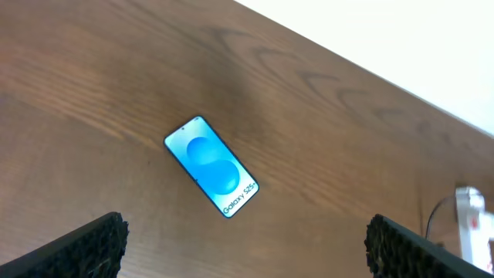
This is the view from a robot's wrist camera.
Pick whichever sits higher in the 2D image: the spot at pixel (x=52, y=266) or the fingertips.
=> the fingertips
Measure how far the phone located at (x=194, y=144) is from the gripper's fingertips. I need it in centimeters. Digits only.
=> 31
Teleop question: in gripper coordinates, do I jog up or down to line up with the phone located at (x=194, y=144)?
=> down
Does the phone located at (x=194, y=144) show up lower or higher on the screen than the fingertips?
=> higher
